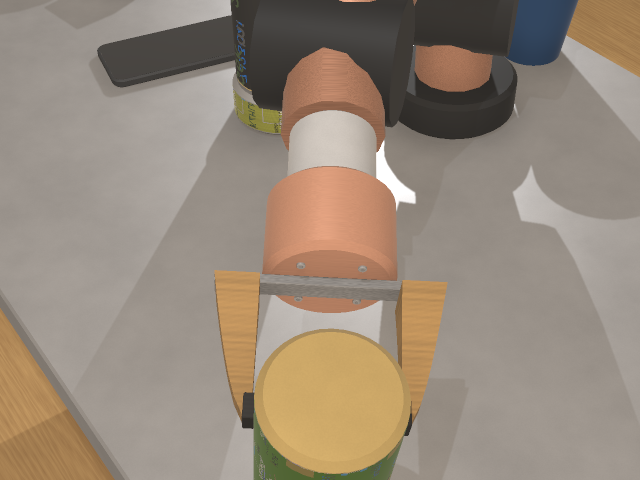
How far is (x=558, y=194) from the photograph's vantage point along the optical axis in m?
0.790

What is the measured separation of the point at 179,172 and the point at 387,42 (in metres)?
0.263

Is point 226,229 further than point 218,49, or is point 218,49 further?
point 218,49

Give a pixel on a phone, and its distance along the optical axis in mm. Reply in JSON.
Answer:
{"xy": [168, 52], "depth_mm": 937}

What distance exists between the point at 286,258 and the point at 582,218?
31.4 centimetres

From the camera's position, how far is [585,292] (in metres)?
0.710

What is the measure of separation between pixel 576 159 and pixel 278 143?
247 mm

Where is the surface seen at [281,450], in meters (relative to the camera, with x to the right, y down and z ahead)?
(-0.017, 0.095, 0.454)

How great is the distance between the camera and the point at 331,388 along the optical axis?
469 millimetres

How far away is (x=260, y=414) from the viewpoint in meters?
0.462

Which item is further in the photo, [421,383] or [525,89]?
[525,89]

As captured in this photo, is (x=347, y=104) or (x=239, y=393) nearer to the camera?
(x=239, y=393)

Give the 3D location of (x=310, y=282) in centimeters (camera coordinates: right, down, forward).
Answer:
(-0.5, 2.4, 55.7)

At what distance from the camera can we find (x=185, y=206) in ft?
2.573

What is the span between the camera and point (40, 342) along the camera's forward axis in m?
0.680

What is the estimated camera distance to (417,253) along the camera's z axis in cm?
74.2

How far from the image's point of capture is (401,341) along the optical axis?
0.539 meters

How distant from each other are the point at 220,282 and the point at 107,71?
43.8 cm
